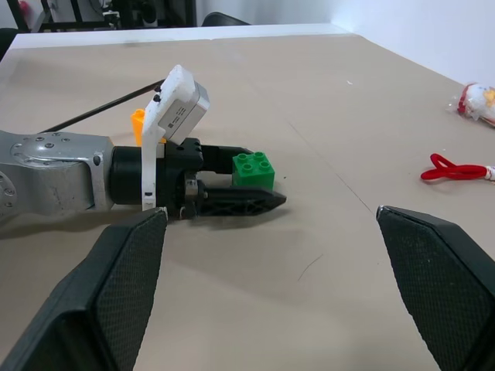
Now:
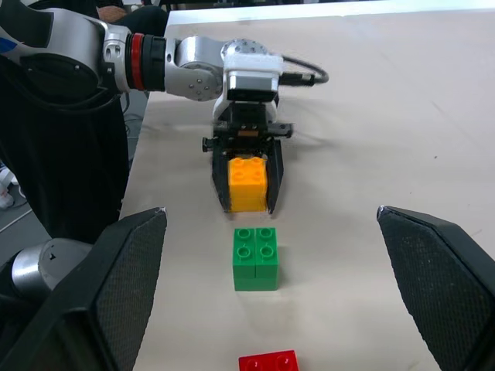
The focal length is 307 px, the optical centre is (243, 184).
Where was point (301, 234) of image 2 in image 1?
hidden
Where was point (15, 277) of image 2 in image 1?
out of view
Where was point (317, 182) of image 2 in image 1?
hidden
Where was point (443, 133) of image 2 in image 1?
[300, 151]
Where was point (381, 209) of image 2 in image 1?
on the gripper
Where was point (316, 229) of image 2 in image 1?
hidden
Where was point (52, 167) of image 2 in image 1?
out of view
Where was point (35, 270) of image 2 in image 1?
out of view
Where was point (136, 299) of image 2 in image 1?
on the gripper
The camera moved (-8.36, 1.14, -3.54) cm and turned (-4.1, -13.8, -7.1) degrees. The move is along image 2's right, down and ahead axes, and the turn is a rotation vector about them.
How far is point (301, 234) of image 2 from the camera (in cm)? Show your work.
In image 1: hidden, so can't triangulate
Depth by eye ≈ 25.7 cm
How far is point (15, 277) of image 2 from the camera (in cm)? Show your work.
In image 1: out of view, so can't triangulate
Depth by eye ≈ 35.9 cm
